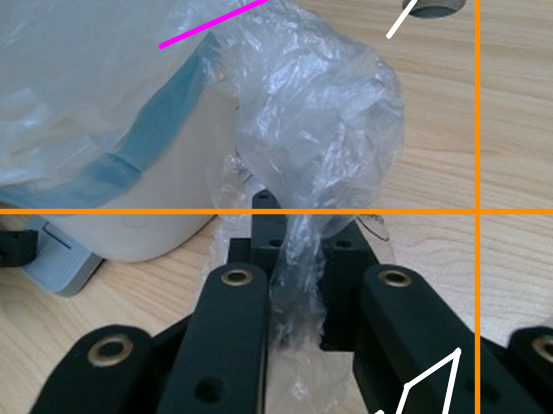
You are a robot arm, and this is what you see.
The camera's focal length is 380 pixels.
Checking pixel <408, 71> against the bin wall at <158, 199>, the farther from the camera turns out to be pixel <408, 71>.
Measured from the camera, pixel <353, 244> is three inches away.
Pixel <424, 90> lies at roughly ten inches from the camera.
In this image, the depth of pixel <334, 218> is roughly four inches.
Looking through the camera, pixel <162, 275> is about nine inches away.
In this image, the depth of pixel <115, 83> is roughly five inches.
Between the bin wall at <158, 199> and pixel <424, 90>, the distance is eight inches.
